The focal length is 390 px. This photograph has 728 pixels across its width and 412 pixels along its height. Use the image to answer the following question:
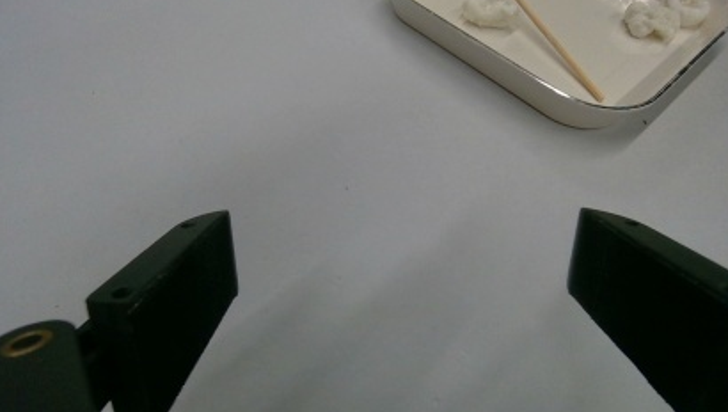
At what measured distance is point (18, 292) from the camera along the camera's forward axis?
12.3 cm

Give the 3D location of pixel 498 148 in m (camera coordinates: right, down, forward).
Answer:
(0.057, -0.025, 0.165)

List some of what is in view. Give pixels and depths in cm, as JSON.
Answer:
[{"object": "tray", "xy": [519, 73], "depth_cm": 16.7}]

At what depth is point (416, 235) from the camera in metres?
0.141

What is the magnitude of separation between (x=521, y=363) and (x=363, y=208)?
0.073 metres

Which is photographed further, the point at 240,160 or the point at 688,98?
the point at 688,98

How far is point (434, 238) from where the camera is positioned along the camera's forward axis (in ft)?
0.460

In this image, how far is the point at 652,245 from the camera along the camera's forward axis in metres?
0.073

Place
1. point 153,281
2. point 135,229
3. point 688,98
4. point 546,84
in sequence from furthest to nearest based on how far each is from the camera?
point 688,98, point 546,84, point 135,229, point 153,281

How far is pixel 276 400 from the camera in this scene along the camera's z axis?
0.110 meters

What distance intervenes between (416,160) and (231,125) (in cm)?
8.1

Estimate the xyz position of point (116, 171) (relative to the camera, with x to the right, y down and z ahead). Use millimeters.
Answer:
(-97, -14, 150)

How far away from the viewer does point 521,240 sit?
0.142 m

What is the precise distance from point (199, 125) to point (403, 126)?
8.8cm

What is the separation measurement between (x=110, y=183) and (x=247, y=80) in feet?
0.244

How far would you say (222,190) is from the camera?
14.8cm

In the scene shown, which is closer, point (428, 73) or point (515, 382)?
point (515, 382)

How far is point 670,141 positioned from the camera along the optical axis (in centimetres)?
17.2
